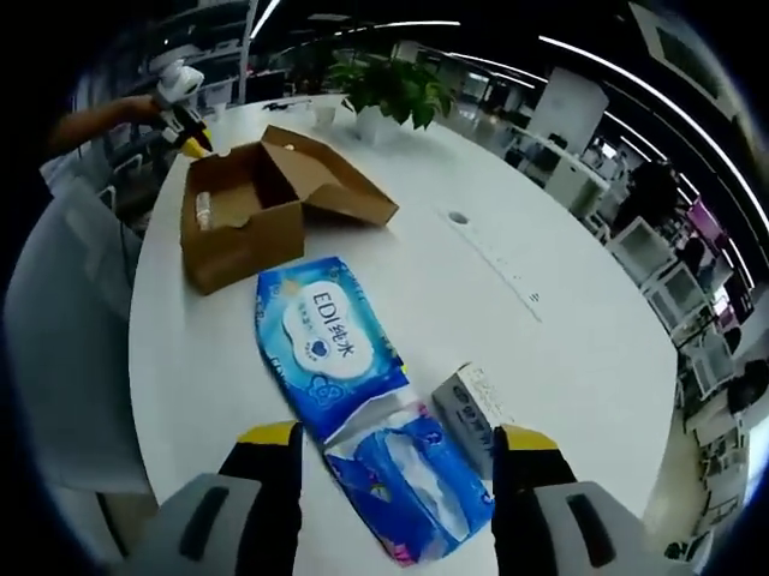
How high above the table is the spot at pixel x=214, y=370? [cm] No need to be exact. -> ~0 cm
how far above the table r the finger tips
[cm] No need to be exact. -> ~12 cm
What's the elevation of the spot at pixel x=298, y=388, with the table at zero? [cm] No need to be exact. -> ~3 cm
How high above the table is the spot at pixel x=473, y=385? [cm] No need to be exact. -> ~6 cm
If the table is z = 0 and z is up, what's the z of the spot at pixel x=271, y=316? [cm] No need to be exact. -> ~3 cm
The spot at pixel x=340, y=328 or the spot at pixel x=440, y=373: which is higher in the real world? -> the spot at pixel x=340, y=328
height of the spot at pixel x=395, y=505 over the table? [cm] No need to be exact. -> ~6 cm
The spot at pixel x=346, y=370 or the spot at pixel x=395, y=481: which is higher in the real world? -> the spot at pixel x=395, y=481
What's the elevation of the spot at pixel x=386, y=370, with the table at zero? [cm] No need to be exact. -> ~3 cm
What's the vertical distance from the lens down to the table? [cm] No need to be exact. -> ~25 cm
